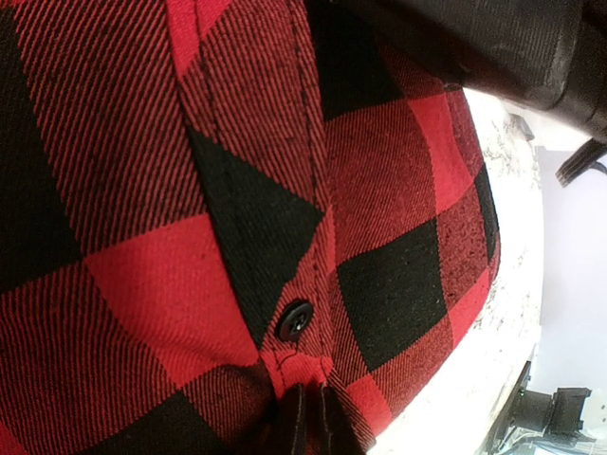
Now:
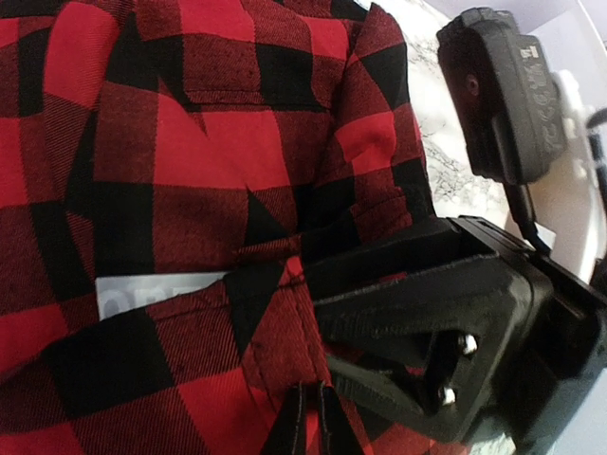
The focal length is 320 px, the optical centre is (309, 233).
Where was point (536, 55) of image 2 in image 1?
moved
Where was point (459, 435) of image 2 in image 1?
moved
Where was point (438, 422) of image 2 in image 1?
moved
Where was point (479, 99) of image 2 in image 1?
moved
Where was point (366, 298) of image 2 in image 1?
moved
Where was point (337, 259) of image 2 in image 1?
moved
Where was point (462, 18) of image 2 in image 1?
moved
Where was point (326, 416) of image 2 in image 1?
on the gripper
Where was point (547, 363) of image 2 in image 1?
on the gripper
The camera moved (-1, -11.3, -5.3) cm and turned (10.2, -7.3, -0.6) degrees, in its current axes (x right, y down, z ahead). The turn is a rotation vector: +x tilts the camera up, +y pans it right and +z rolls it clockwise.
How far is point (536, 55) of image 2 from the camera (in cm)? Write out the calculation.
In image 1: it moved, so can't triangulate
Estimated depth ≈ 6.3 cm
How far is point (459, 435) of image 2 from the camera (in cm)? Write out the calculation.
In image 1: it moved, so can't triangulate
Estimated depth ≈ 8.6 cm
